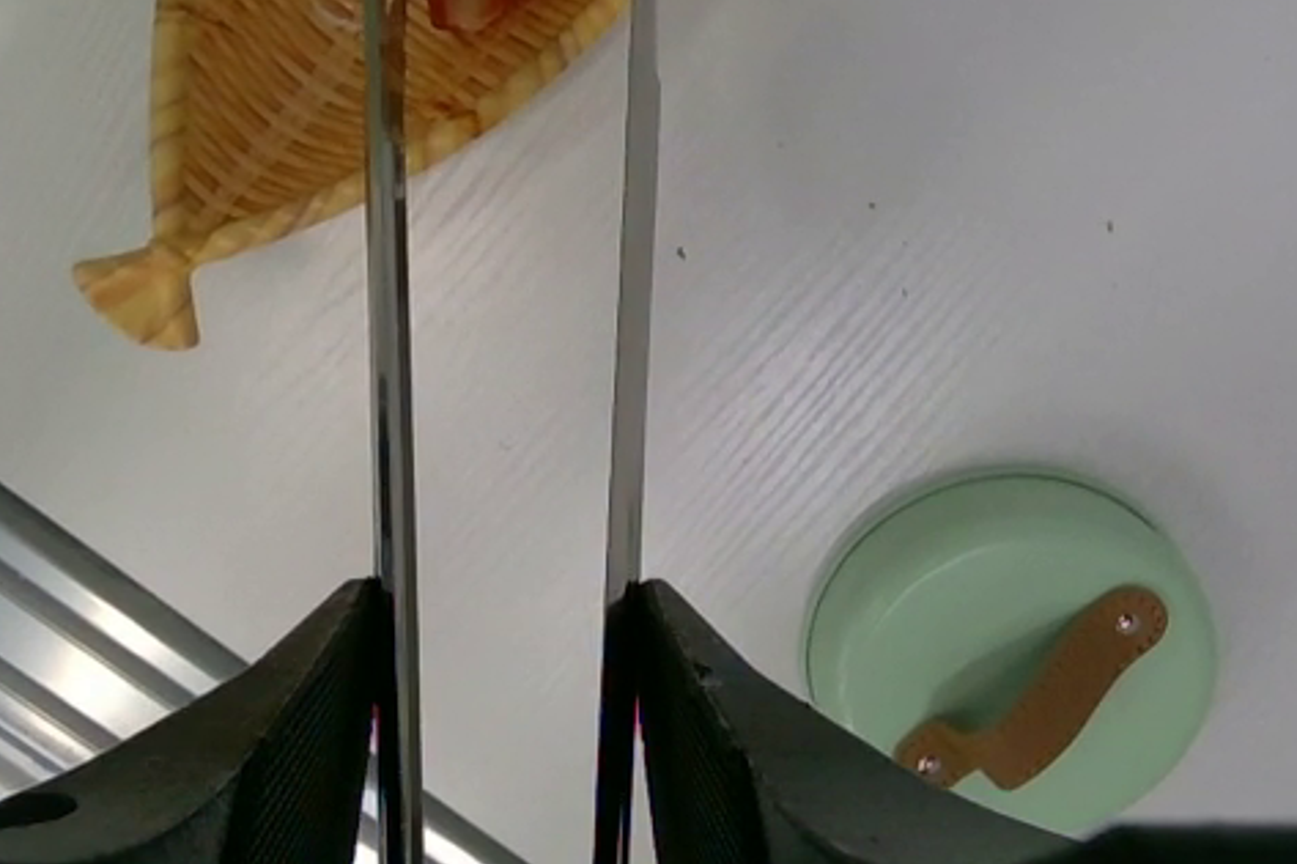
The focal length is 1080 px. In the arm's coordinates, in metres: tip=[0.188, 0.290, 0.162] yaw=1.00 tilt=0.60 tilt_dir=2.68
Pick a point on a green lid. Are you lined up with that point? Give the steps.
Green lid: pixel (941, 615)
Spot straight below the gripper: (549, 370)
Offset right in the picture ≈ 0.106 m
Offset up in the picture ≈ -0.059 m
Picture right, in the arm's axes = (cos(yaw), sin(yaw)) = (cos(1.00), sin(1.00)) = (0.540, 0.841)
Picture up, in the arm's axes = (-sin(yaw), cos(yaw)) = (-0.841, 0.540)
Move = offset right · picture right + offset up · picture up = 0.106 · (0.540, 0.841) + (-0.059) · (-0.841, 0.540) = (0.107, 0.057) m
Target = tip + move = (0.188, 0.290) + (0.107, 0.057) = (0.295, 0.347) m
Distance to move = √(0.107² + 0.057²) = 0.121 m
Lined up (within 0.02 m)? 0.121 ≥ 0.02, so no
